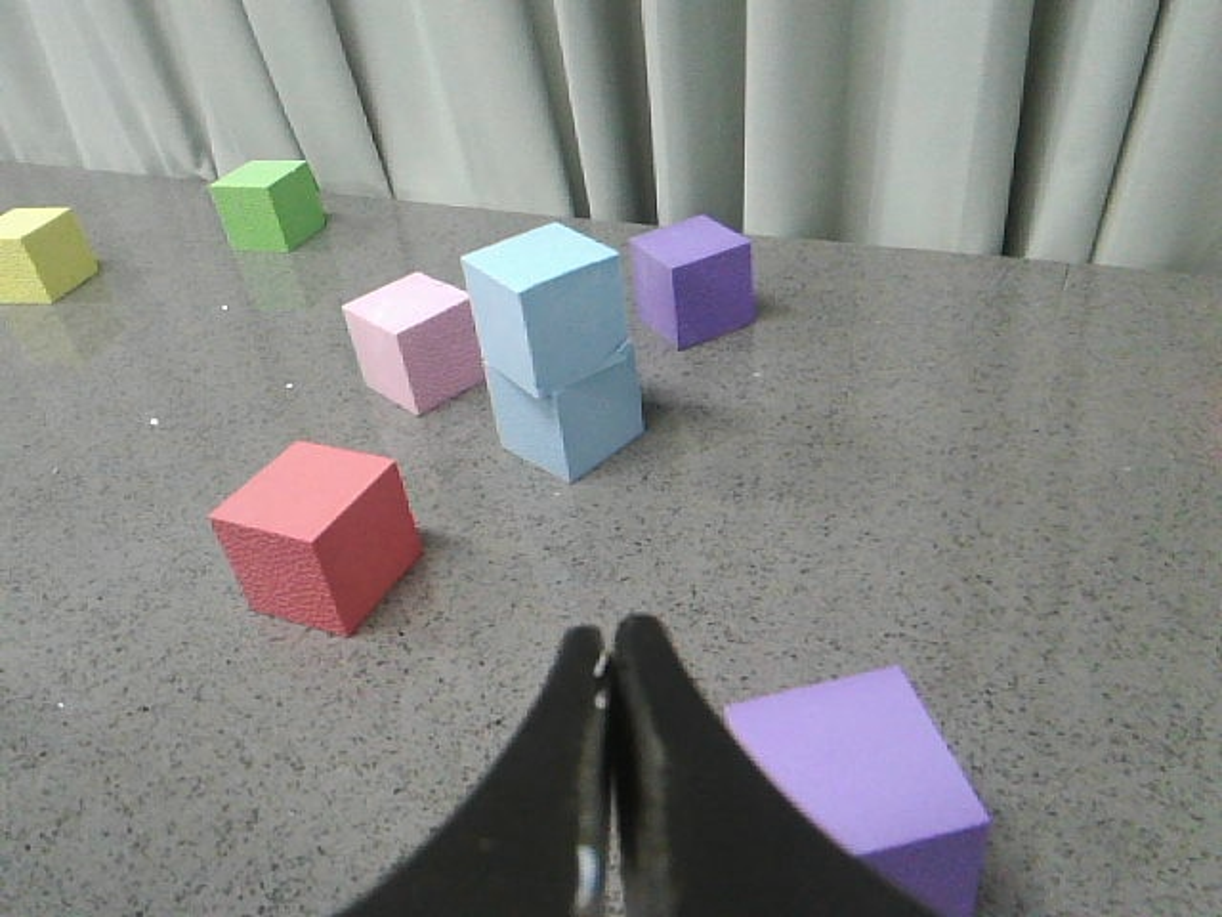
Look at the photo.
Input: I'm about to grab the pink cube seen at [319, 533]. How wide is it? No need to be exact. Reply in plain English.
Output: I'd say 93 millimeters.
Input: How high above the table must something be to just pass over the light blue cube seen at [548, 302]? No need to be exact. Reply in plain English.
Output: It reaches 121 millimeters.
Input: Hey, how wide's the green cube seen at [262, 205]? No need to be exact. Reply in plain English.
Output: The green cube seen at [262, 205]: about 89 millimeters.
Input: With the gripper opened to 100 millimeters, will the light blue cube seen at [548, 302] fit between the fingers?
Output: yes
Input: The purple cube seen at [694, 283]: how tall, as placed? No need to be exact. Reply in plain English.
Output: I'd say 60 millimeters.
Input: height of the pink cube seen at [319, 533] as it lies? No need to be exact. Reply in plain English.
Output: I'd say 60 millimeters.
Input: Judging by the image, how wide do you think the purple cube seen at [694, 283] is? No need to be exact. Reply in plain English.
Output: Something like 76 millimeters.
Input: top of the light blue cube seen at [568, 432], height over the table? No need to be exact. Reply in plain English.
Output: It reaches 50 millimeters.
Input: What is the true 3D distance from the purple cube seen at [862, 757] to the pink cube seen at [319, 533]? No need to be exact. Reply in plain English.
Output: Looks like 242 millimeters.
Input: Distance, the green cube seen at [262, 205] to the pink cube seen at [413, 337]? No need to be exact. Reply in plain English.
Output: My estimate is 330 millimeters.
